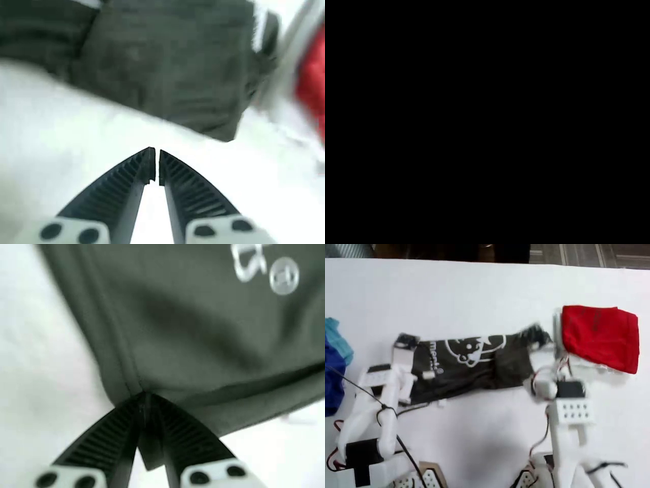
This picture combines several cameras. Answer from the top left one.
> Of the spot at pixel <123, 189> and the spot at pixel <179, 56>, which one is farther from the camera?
spot at pixel <179, 56>
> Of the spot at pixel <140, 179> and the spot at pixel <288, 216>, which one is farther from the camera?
spot at pixel <288, 216>
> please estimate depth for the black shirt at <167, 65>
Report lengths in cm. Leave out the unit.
18.9
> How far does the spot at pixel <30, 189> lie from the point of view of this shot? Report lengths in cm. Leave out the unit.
18.0
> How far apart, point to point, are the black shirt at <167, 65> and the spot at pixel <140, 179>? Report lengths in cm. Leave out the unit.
10.9
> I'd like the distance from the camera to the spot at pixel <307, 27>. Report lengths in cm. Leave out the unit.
20.3
